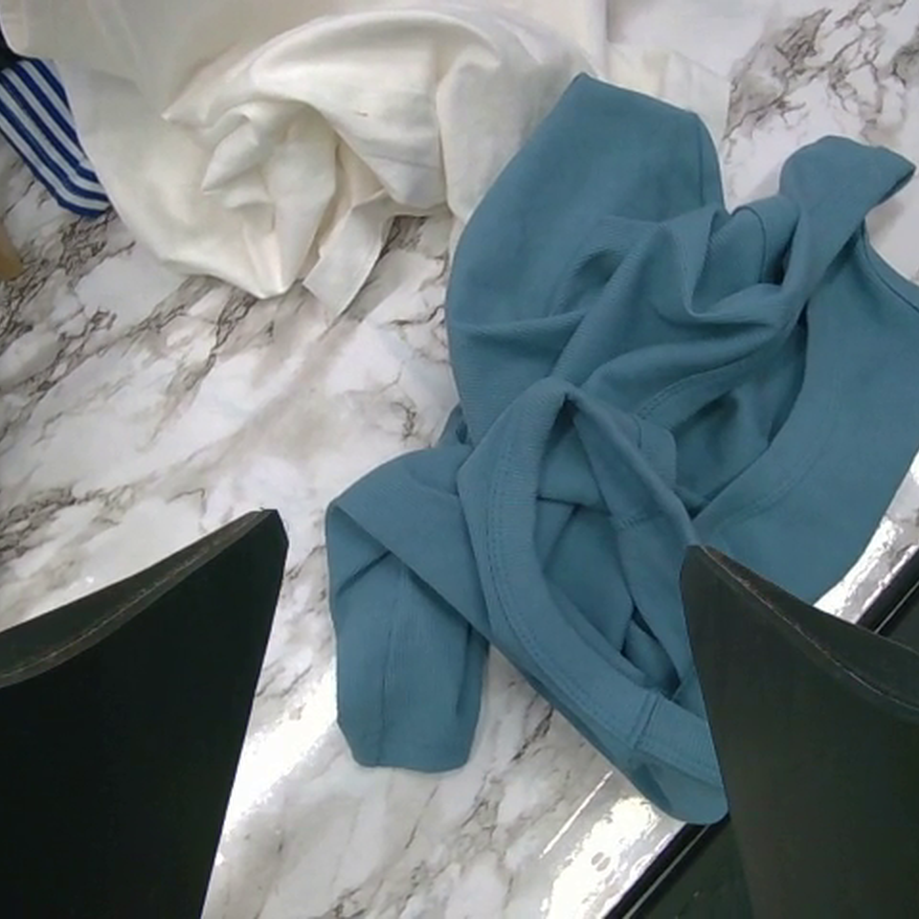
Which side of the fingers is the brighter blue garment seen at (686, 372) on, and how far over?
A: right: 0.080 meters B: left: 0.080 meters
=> A
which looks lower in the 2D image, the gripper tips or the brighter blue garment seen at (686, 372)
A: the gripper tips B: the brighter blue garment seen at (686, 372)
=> A
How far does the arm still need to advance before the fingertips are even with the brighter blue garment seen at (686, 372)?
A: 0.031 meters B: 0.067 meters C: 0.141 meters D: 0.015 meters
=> C
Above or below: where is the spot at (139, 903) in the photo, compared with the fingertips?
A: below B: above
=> A
